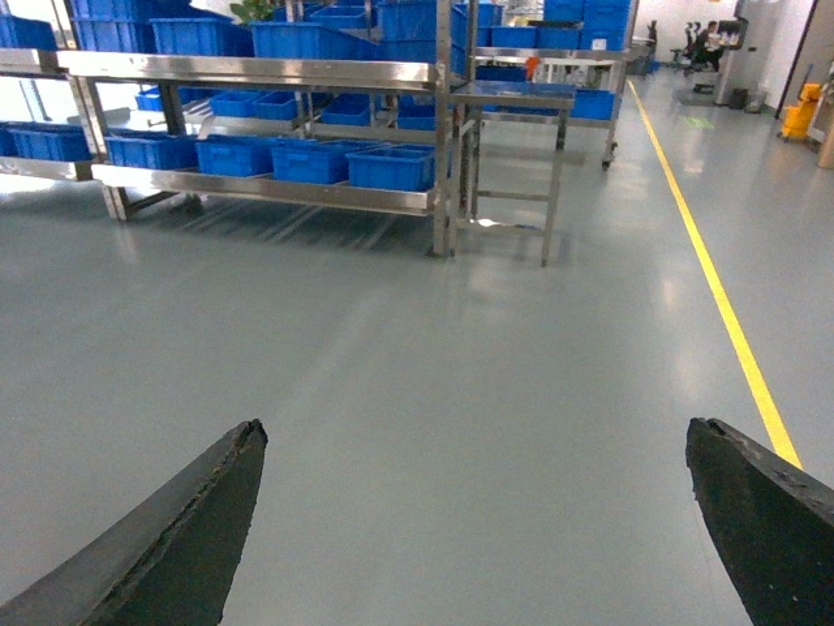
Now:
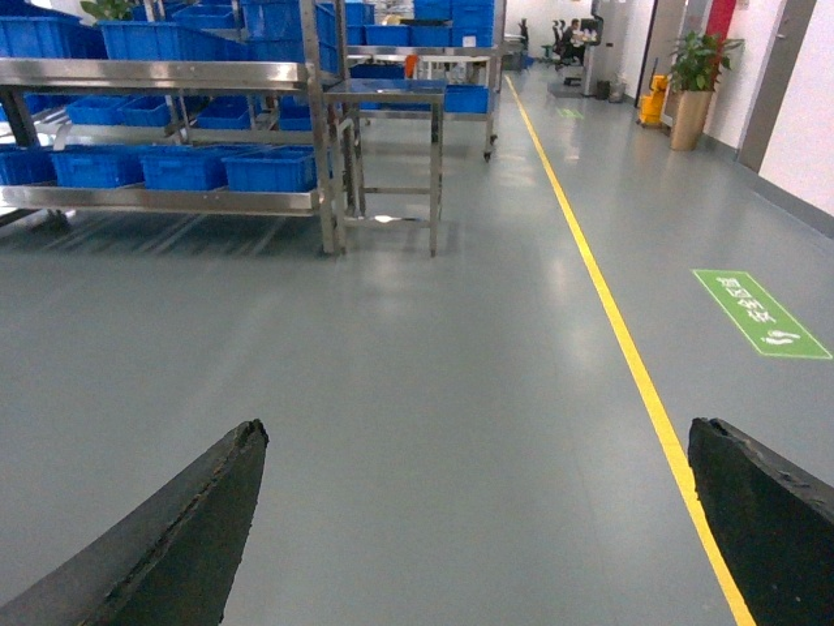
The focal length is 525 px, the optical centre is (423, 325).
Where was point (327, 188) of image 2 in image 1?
[443, 189]
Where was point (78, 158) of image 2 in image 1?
[218, 147]
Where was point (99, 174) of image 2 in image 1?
[235, 163]
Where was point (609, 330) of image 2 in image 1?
[735, 364]
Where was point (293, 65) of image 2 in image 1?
[424, 66]
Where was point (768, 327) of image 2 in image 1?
out of view
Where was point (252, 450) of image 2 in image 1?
on the gripper
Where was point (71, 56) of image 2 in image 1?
[222, 54]
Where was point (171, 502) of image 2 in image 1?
on the gripper
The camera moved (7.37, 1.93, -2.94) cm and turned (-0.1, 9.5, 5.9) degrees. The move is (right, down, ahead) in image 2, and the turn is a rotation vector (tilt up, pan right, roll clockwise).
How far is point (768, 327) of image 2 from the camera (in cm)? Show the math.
Same point in image 1: out of view, so can't triangulate
Depth ≈ 210.9 cm
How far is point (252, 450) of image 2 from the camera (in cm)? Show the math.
Same point in image 1: it moves with the camera, so can't triangulate
Depth ≈ 9.3 cm
